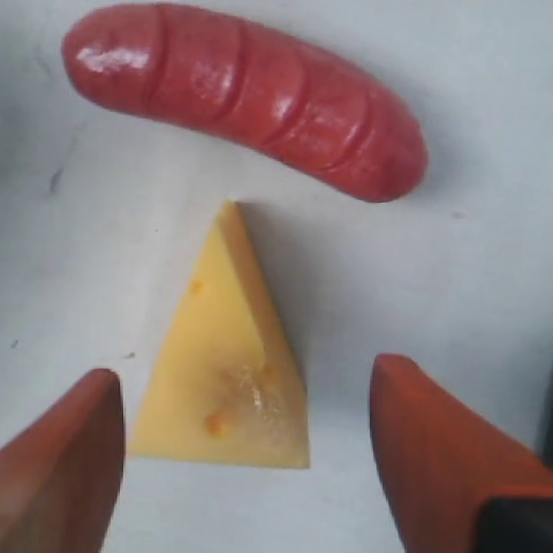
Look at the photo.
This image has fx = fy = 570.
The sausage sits seventy-six millimetres from the gripper's fingertips.
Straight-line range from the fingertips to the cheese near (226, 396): thirty-five millimetres.
